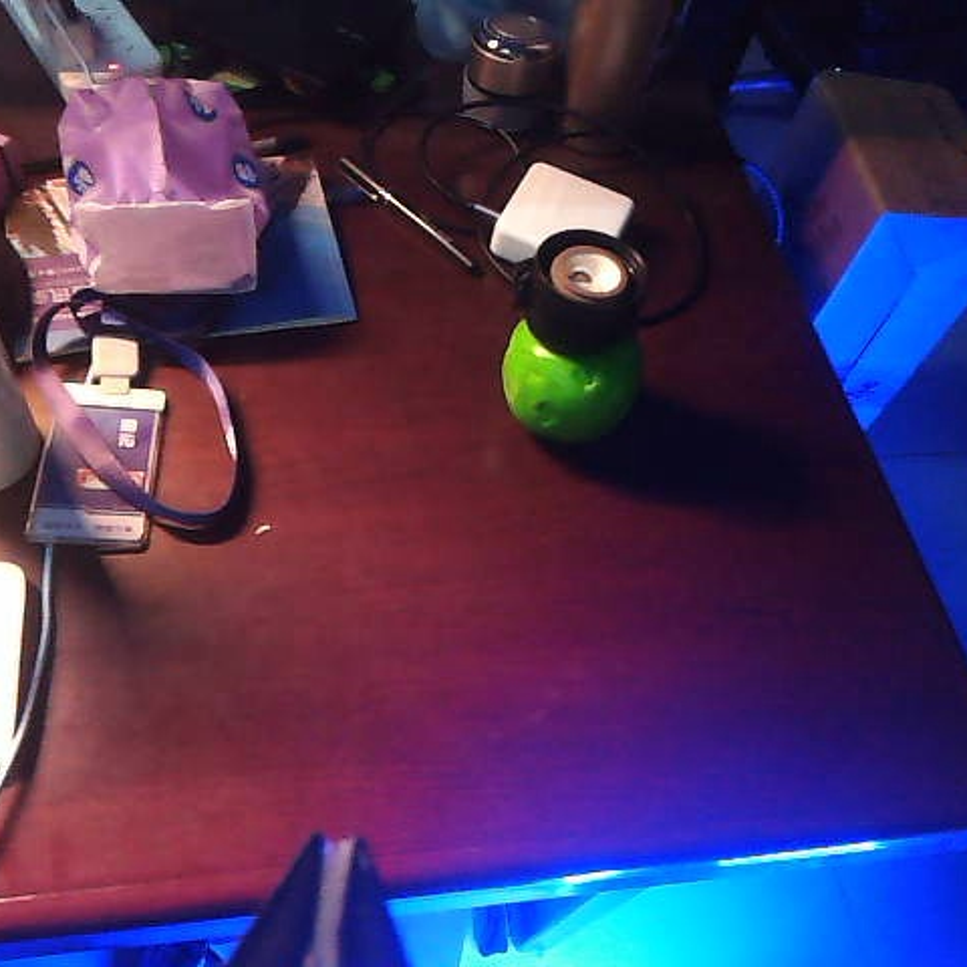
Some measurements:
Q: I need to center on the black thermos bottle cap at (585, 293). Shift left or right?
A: right
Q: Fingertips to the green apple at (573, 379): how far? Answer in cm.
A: 42.8 centimeters
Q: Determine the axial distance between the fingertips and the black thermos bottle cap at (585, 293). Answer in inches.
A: 15.7 inches
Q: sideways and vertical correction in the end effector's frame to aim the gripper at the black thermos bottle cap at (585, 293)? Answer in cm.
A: right: 8.9 centimeters; down: 6.3 centimeters
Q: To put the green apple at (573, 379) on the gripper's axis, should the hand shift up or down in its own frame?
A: down
